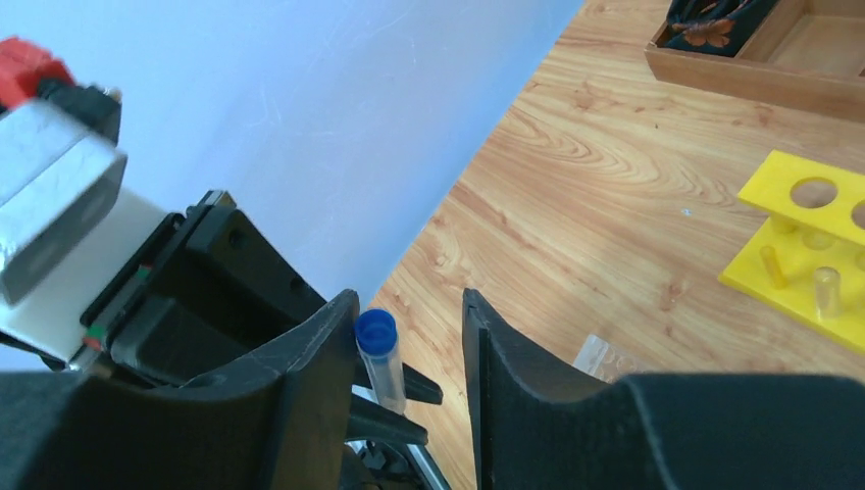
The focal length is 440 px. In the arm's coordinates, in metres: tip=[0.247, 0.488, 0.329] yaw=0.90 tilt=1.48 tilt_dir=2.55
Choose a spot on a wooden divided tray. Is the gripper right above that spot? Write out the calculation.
Wooden divided tray: at (767, 79)
Spot straight below the gripper: (665, 430)
Error right in the picture ~ 0.162 m
Error up in the picture ~ 0.248 m
Picture right, in the arm's axes = (cos(yaw), sin(yaw)) = (cos(0.90), sin(0.90)) = (0.622, 0.783)
Picture up, in the arm's axes = (-sin(yaw), cos(yaw)) = (-0.783, 0.622)
Move = error right * picture right + error up * picture up = 0.162 * (0.622, 0.783) + 0.248 * (-0.783, 0.622) = (-0.093, 0.281) m
New position = tip + move = (0.247, 0.488) + (-0.093, 0.281) = (0.154, 0.769) m
Length of the move = sqrt((-0.093)**2 + 0.281**2) = 0.296 m
Lined up (within 0.02 m)? 0.296 >= 0.02, so no
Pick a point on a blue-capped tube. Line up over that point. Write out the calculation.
Blue-capped tube: at (376, 336)
Spot straight below the gripper: (665, 430)
Error right in the picture ~ -0.003 m
Error up in the picture ~ -0.015 m (measured in the arm's xy plane; from this camera angle, the point appears above the landing spot)
Picture right, in the arm's axes = (cos(yaw), sin(yaw)) = (cos(0.90), sin(0.90)) = (0.622, 0.783)
Picture up, in the arm's axes = (-sin(yaw), cos(yaw)) = (-0.783, 0.622)
Move = error right * picture right + error up * picture up = -0.003 * (0.622, 0.783) + (-0.015) * (-0.783, 0.622) = (0.010, -0.012) m
New position = tip + move = (0.247, 0.488) + (0.010, -0.012) = (0.257, 0.476) m
Length of the move = sqrt(0.010**2 + (-0.012)**2) = 0.016 m
Lined up before moving (within 0.02 m)? 0.016 < 0.02, so yes
